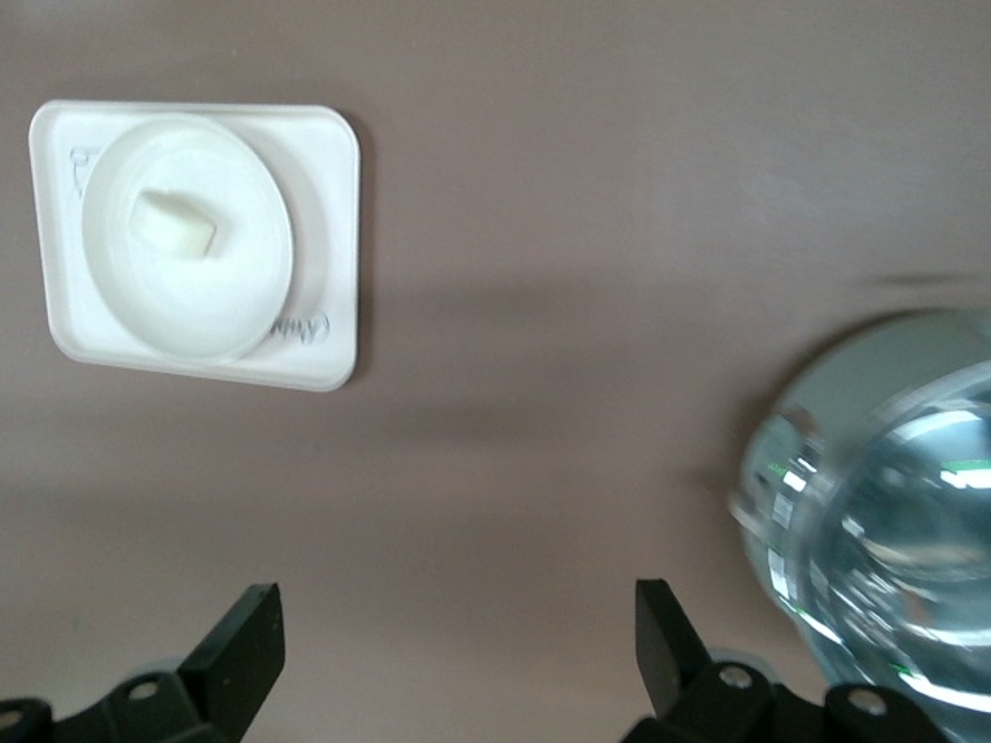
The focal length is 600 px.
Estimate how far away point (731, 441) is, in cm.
43.9
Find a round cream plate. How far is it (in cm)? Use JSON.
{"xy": [237, 304], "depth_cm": 50.4}
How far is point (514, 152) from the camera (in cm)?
43.3
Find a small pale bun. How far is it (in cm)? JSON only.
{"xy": [175, 225], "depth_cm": 45.7}
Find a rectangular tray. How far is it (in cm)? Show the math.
Pixel: (329, 186)
Endpoints: (190, 376), (195, 105)
Size in the image = sqrt((195 - 190)^2 + (376 - 105)^2) = 271 px
True size: about 22.8 cm
Distance from the camera = focal length * true size / size in the image = 600 * 22.8 / 271 = 50.5 cm
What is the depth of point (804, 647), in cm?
45.7
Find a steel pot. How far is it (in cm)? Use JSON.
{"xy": [883, 496], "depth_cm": 37.7}
